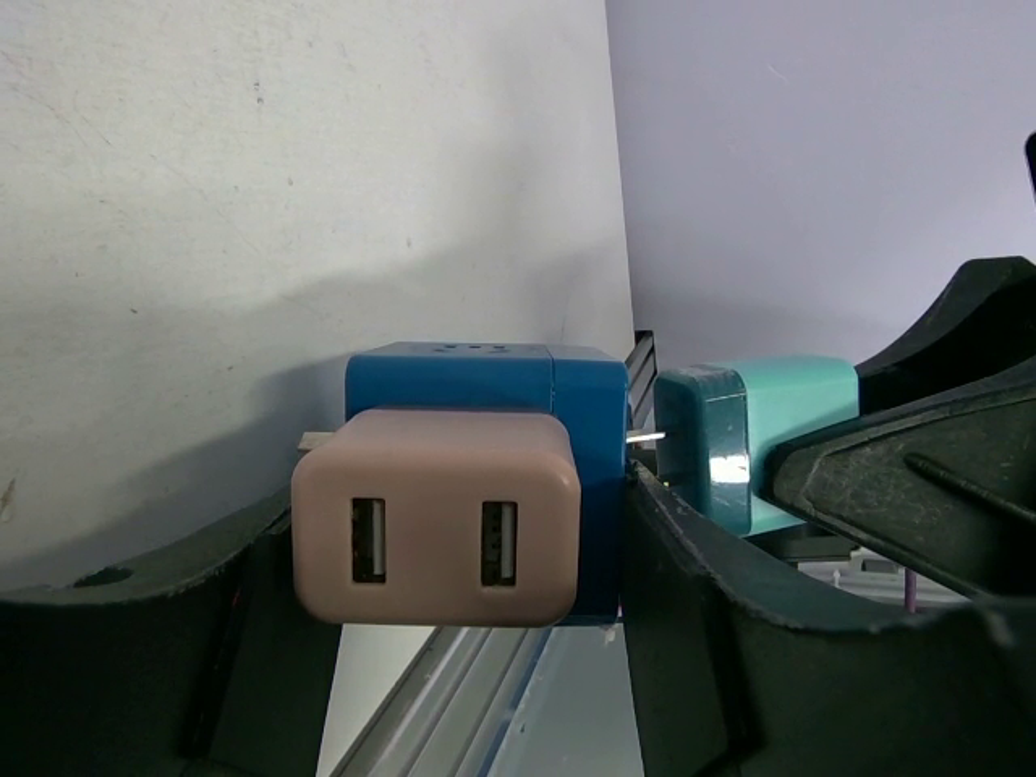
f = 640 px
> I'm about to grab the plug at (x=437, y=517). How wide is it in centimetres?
4.3 centimetres.
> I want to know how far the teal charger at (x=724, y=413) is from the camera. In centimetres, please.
14.6 centimetres.
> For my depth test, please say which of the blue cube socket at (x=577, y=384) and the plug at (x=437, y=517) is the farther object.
The blue cube socket.
